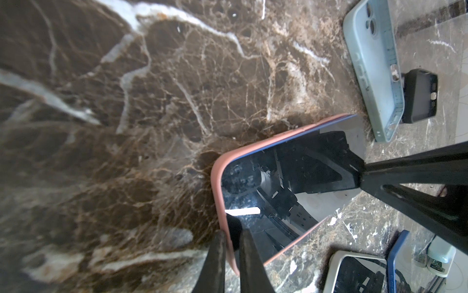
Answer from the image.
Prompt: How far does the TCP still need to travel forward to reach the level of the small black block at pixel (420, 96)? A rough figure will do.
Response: 19 centimetres

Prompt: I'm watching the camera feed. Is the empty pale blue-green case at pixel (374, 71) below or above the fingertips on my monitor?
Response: above

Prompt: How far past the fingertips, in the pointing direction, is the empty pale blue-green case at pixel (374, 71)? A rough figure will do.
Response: 14 centimetres

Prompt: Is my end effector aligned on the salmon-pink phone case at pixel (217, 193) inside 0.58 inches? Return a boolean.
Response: false

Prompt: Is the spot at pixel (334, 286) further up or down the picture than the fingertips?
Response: down

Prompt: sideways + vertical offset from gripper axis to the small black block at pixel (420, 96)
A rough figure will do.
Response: right by 30 centimetres, up by 4 centimetres

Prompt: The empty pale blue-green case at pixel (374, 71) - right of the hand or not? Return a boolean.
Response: true

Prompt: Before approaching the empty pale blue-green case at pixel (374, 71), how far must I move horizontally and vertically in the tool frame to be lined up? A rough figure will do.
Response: right by 17 centimetres, up by 8 centimetres

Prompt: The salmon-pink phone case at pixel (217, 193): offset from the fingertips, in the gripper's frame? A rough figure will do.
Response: left by 1 centimetre, up by 3 centimetres, forward by 1 centimetre

